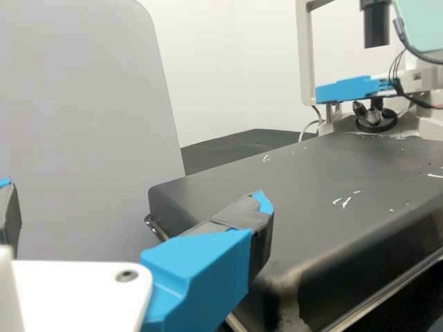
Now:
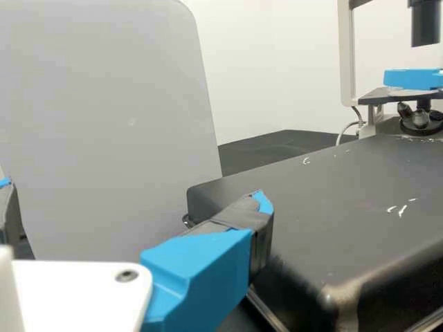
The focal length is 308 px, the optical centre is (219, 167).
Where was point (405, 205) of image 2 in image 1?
[349, 197]
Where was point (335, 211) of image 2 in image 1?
[286, 206]
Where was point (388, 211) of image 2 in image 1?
[334, 203]
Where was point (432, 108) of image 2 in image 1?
[384, 106]
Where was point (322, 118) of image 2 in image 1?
[288, 117]
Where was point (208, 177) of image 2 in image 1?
[171, 176]
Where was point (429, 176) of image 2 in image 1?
[374, 170]
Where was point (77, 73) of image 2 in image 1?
[28, 73]
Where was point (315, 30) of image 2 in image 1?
[279, 32]
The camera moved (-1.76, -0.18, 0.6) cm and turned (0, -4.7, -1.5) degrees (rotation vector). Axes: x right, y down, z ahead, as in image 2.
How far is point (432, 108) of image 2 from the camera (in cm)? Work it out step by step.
Same point in image 1: (384, 106)
Lens distortion: too large to triangulate
Depth by eye ≈ 63.4 cm
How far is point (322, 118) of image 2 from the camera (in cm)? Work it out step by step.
Same point in image 1: (288, 117)
Lens distortion: small
Without the rotation = (288, 117) rotated by (0, 4.7, 1.5) degrees = (316, 118)
Parallax in x = 316 - 322 = -6 px, too small to triangulate
Depth by eye ≈ 126.4 cm
